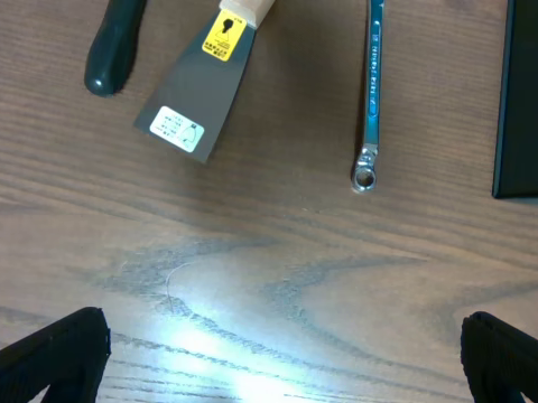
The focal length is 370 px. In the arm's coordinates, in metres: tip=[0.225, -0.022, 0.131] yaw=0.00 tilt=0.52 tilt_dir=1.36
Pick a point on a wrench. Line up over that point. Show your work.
Wrench: at (364, 180)
Going straight down, the gripper lands at: (258, 265)
Error right in the image ≈ 0.070 m
Error up in the image ≈ 0.057 m
Image right, in the arm's axes = (cos(yaw), sin(yaw)) = (cos(0.00), sin(0.00)) = (1.000, 0.000)
Image up, in the arm's axes = (-sin(yaw), cos(yaw)) = (0.000, 1.000)
Move = error right × image right + error up × image up = 0.070 × (1.000, 0.000) + 0.057 × (0.000, 1.000) = (0.070, 0.057) m
New position = tip + move = (0.225, -0.022) + (0.070, 0.057) = (0.295, 0.035) m
Length of the move = √(0.070² + 0.057²) = 0.090 m
Lined up to begin with (within 0.02 m)? 0.090 ≥ 0.02, so no
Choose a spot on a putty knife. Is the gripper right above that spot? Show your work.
Putty knife: at (185, 112)
Going straight down, the gripper lands at: (258, 265)
Error right in the image ≈ -0.048 m
Error up in the image ≈ 0.097 m
Image right, in the arm's axes = (cos(yaw), sin(yaw)) = (cos(0.00), sin(0.00)) = (1.000, 0.000)
Image up, in the arm's axes = (-sin(yaw), cos(yaw)) = (0.000, 1.000)
Move = error right × image right + error up × image up = -0.048 × (1.000, 0.000) + 0.097 × (0.000, 1.000) = (-0.048, 0.097) m
New position = tip + move = (0.225, -0.022) + (-0.048, 0.097) = (0.177, 0.075) m
Length of the move = √((-0.048)² + 0.097²) = 0.108 m
Lined up (within 0.02 m)? 0.108 ≥ 0.02, so no
